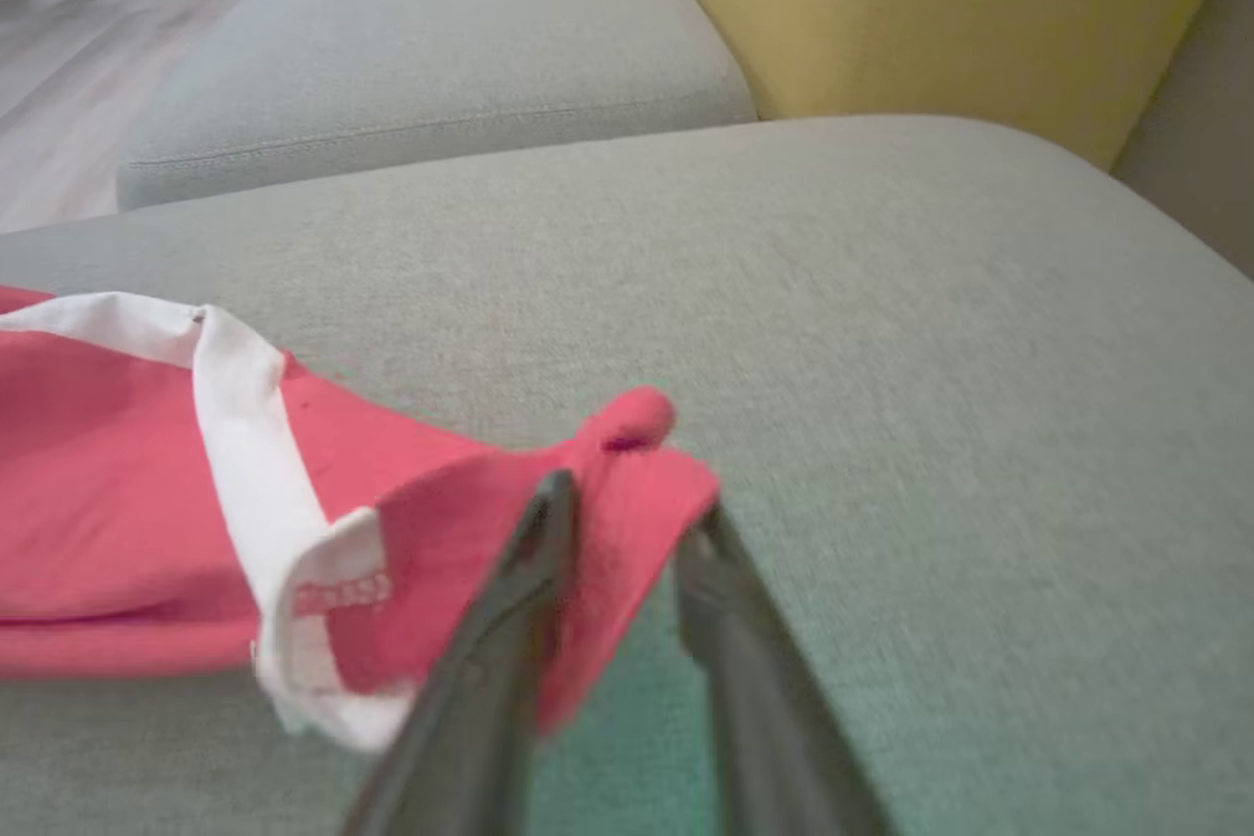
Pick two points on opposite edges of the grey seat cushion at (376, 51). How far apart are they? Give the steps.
True size ~ 49.5 cm
Opposite edges: (165, 82), (698, 6)
Size in pixels = sqrt((698 - 165)**2 + (82 - 6)**2) = 538 px
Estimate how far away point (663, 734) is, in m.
0.149
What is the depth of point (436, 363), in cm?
22.3
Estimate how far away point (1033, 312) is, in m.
0.237
